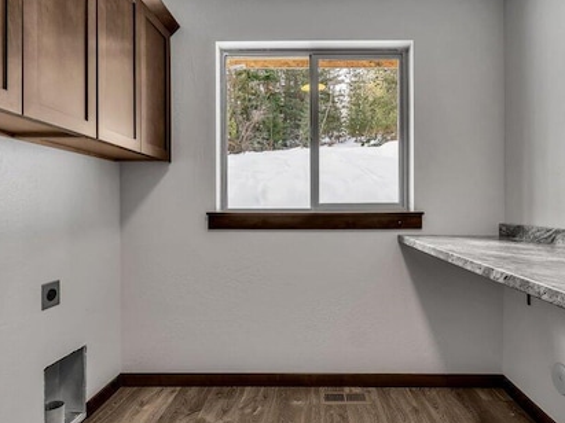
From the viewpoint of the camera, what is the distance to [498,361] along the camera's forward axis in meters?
2.61

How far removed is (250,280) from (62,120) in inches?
57.1

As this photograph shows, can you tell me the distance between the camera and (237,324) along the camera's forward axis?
2721mm

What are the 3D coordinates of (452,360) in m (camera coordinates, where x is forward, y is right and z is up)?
(2.63, 1.00, -0.87)

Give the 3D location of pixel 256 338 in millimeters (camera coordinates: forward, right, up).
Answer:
(2712, -146, -741)

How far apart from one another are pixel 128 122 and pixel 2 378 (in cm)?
112

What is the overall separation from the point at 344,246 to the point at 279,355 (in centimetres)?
73

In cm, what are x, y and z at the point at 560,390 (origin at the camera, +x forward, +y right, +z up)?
(197, 124, -80)

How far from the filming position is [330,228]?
2.68 m

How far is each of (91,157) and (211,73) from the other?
0.83 meters

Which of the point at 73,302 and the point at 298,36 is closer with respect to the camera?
the point at 73,302

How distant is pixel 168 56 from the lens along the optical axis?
2730 millimetres

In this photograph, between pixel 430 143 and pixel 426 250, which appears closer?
pixel 426 250

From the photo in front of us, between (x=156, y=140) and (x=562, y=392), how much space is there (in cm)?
231

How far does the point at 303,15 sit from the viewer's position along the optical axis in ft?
8.87

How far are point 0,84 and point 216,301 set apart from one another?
5.67ft

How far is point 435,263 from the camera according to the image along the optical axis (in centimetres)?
262

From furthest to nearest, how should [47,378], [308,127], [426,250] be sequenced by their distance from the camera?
[308,127] > [47,378] > [426,250]

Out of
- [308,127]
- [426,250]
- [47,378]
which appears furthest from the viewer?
[308,127]

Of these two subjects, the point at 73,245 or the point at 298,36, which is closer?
the point at 73,245

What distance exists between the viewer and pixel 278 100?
2859mm

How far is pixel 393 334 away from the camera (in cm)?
264

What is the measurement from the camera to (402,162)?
2811 mm
